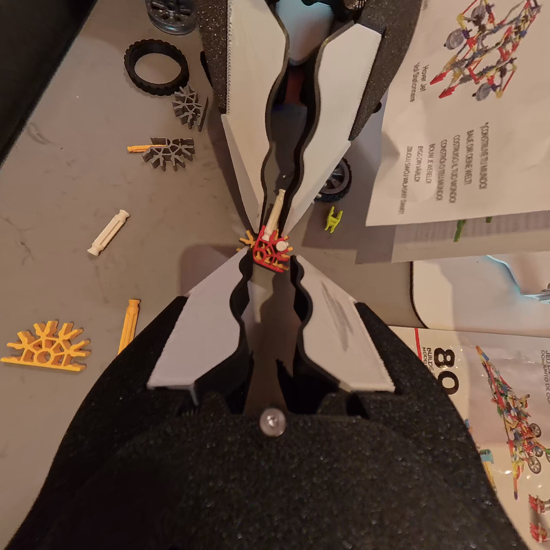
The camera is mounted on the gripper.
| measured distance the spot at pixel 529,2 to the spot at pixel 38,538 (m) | 0.191 |
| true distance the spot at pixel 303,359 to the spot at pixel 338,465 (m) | 0.028 |
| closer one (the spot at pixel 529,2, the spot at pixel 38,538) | spot at pixel 38,538 |
